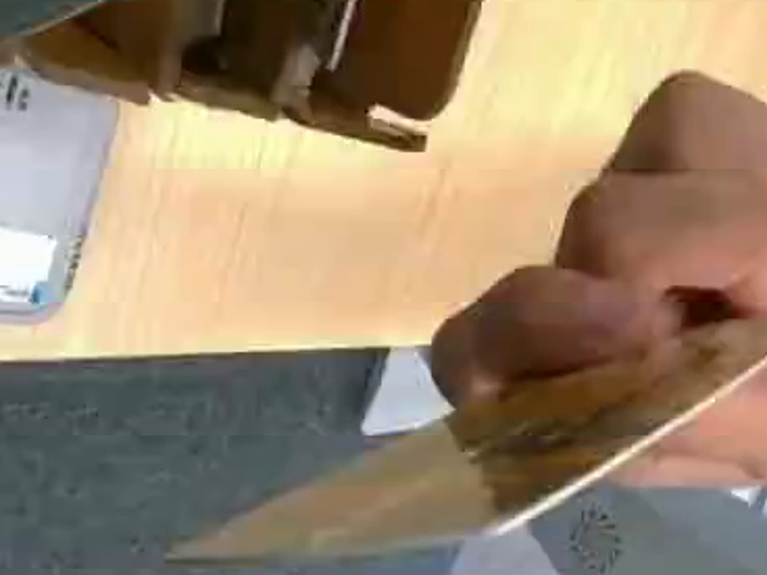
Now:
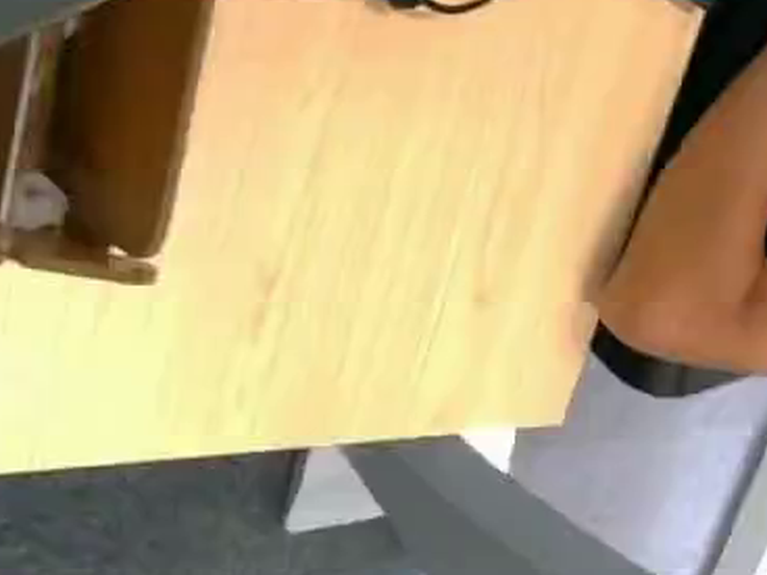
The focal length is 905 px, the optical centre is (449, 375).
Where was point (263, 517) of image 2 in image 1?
[340, 418]
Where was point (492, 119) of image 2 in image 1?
[673, 2]
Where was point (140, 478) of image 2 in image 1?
[225, 372]
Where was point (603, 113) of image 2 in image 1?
out of view
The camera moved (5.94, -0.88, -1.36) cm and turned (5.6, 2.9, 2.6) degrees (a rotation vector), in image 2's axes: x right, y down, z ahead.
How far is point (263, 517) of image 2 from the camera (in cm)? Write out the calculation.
Match in image 1: (340, 418)
Lens distortion: small
With the camera's turn undone = (340, 418) rotated by (-5.6, -2.9, -2.6) degrees = (296, 514)
Shift in x = 296 − 263 = 33 px
Pixels from centre = 296 − 449 = -153 px
Depth = (focal length × move right − pixels from centre × move ahead) / shift = (905 × 5.94 − (-153) × (-1.36)) / 33 = (5375.7 − 208.08) / 33 = 5167.62 / 33 = 156.6 cm
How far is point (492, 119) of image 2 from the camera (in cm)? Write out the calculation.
Match in image 1: (673, 2)
Lens distortion: small
With the camera's turn undone = (673, 2) rotated by (-5.6, -2.9, -2.6) degrees = (604, 97)
Shift in x = 604 − 492 = 112 px
Pixels from centre = 604 − 449 = 155 px
Depth = (focal length × move right − pixels from centre × move ahead) / shift = (905 × 5.94 − 155 × (-1.36)) / 112 = (5375.7 − (-210.8)) / 112 = 5586.5 / 112 = 49.9 cm
